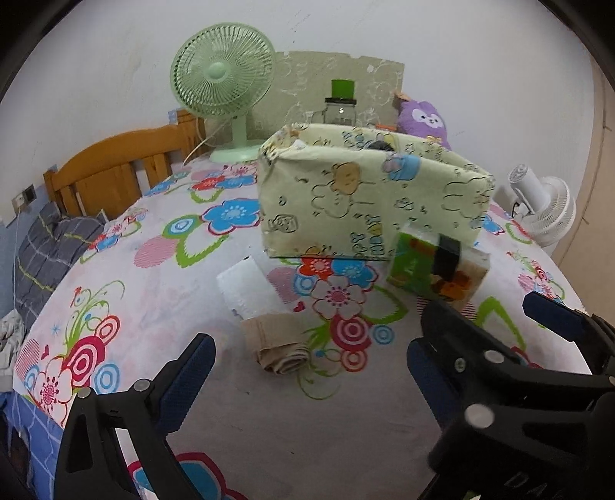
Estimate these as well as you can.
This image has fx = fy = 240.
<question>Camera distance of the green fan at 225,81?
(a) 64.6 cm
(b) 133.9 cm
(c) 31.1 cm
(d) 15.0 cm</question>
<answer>c</answer>
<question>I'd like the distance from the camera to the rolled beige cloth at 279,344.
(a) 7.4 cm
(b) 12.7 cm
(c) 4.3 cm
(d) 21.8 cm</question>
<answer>b</answer>
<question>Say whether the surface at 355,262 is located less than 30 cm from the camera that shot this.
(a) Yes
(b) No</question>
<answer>a</answer>
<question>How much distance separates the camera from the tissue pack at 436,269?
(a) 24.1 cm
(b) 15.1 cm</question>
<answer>b</answer>
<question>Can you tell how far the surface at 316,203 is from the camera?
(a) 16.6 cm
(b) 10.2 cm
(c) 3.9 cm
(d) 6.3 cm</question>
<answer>a</answer>
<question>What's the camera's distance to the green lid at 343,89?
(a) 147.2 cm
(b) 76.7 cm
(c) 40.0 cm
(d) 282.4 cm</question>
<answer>c</answer>
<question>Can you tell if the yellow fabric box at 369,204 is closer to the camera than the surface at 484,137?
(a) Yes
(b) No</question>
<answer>a</answer>
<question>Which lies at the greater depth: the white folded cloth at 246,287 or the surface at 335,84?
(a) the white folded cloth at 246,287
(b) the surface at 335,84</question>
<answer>b</answer>
